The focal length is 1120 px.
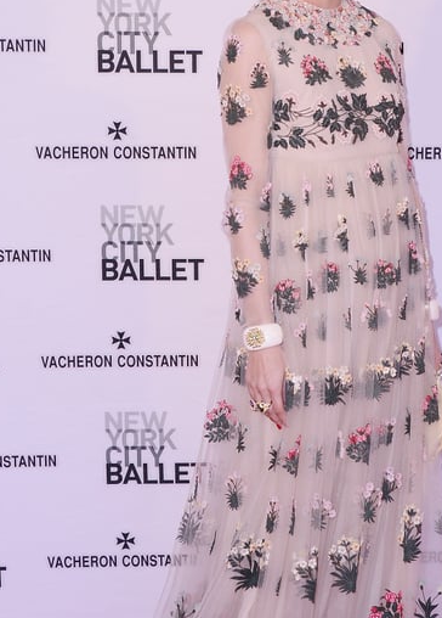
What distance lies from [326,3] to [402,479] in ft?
3.59

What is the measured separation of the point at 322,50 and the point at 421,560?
1.20 meters

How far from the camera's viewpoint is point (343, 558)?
251 centimetres

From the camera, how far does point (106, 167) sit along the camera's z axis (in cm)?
338

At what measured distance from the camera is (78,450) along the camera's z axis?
352 centimetres

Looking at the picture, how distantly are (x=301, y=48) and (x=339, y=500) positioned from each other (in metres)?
1.00

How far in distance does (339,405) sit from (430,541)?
48 centimetres

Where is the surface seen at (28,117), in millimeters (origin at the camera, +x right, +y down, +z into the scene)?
(-561, -558, 3364)

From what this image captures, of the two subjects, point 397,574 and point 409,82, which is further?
point 409,82

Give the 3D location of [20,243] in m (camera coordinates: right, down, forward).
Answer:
(-0.60, -0.19, 3.42)

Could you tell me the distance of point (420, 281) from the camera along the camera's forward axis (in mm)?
2611

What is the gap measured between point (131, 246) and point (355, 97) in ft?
3.80

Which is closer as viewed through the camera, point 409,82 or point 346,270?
point 346,270

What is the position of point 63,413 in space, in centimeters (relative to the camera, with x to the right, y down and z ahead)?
(-49, 32, 350)

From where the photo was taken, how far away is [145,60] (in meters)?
3.34

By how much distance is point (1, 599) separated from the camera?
11.7ft

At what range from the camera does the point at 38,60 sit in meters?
3.33

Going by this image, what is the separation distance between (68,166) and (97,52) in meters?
0.34

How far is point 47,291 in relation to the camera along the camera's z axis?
11.3 feet

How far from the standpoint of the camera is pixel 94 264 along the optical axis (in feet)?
11.3
